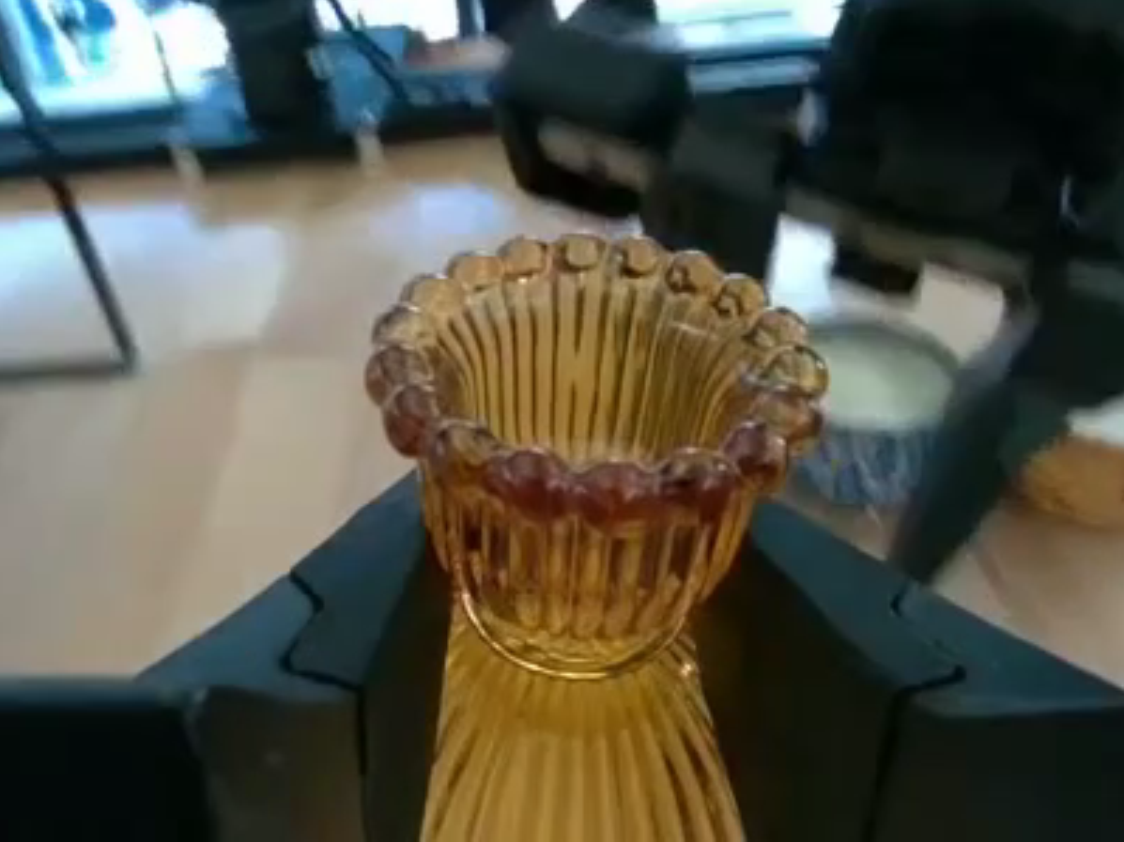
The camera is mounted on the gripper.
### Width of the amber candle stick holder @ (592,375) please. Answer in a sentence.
For the amber candle stick holder @ (592,375), the width is 3.9 cm.

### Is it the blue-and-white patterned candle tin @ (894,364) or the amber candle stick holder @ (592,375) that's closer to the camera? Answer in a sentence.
Of the blue-and-white patterned candle tin @ (894,364) and the amber candle stick holder @ (592,375), the lower depth value goes to the amber candle stick holder.

